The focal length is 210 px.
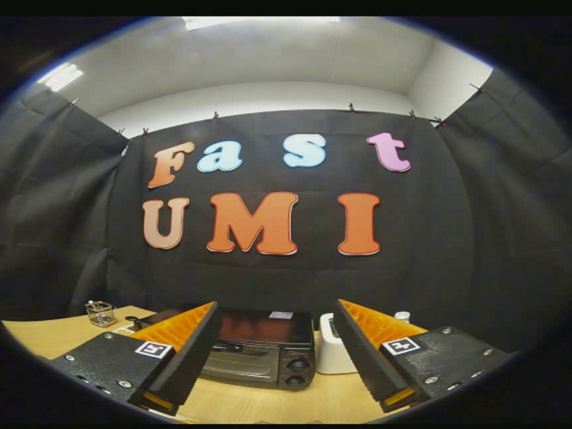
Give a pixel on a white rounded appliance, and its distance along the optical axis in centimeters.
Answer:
(333,354), 33.0 centimeters

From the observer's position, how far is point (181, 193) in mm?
952

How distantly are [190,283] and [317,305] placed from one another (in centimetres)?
54.8

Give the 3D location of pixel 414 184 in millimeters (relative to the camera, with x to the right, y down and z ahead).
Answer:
(587, -166, 843)

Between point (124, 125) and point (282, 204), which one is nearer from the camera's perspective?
point (282, 204)

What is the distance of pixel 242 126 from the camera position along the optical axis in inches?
41.21

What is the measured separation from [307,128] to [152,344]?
1.09 metres

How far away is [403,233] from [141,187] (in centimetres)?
136.2

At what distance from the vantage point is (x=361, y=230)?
2.654 feet

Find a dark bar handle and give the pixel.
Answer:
[228, 346]

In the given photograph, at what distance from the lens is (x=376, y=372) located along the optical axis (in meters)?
0.06

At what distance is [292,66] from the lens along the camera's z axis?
1.77 m

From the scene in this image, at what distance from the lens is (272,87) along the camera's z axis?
1931 millimetres

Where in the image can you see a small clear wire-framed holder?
(100,313)

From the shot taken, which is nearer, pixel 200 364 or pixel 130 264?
pixel 200 364

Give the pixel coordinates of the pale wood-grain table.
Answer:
(44, 336)

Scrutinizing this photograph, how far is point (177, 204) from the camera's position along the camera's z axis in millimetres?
935

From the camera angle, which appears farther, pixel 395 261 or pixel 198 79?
pixel 198 79

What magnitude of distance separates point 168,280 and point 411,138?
145.0 cm

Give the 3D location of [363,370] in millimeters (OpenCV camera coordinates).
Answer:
(40, 86, 71)

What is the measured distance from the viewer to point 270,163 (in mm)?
938
